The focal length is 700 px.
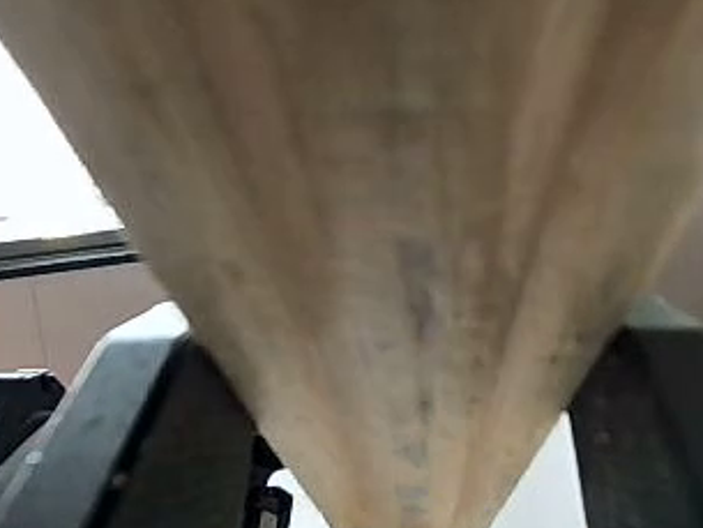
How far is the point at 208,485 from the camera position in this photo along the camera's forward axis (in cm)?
7.8

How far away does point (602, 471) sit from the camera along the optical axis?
7.7cm

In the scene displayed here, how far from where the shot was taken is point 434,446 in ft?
0.298

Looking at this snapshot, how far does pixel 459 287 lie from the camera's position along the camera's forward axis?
6.4 cm

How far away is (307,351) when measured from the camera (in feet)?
0.243

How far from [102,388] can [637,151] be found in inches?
2.17

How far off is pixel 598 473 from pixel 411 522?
0.156 ft

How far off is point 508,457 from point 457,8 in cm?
7.0

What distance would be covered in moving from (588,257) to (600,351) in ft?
0.058

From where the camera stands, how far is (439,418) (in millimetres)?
84

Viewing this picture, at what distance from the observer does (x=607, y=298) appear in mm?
67

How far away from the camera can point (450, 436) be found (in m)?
0.088

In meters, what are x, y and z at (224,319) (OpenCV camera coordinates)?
(-0.012, 0.006, 0.072)

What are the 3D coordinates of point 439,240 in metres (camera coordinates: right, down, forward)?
(0.008, -0.002, 0.060)

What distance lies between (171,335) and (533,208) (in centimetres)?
4.2

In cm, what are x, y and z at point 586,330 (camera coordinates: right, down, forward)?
(2.5, 0.7, 7.1)

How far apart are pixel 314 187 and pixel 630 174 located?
1.04 inches

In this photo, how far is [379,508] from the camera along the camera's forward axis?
4.43 inches
